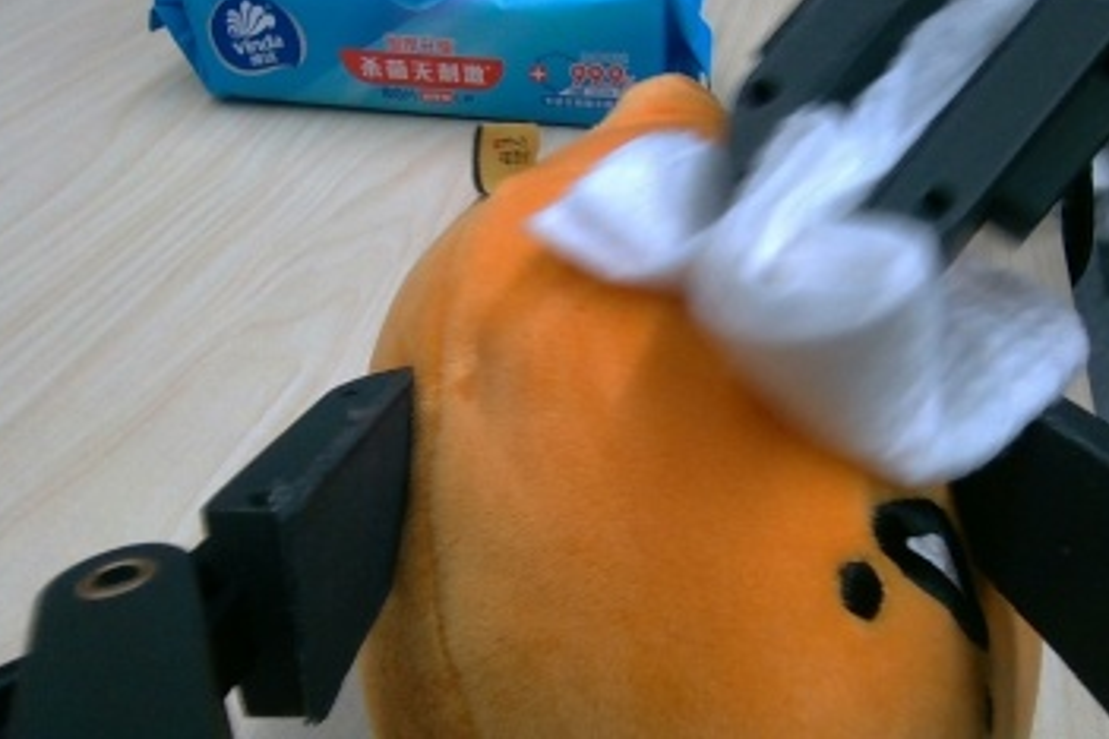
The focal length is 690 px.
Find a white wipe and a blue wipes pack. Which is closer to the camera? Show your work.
White wipe: pixel (905, 352), depth ≈ 6.5 cm
Blue wipes pack: pixel (503, 52), depth ≈ 25.7 cm
Depths: 6.5 < 25.7
Answer: white wipe
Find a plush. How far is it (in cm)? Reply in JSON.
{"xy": [674, 576], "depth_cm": 7.1}
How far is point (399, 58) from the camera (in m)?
0.26
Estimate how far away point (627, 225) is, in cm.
8.1
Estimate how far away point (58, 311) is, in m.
0.21
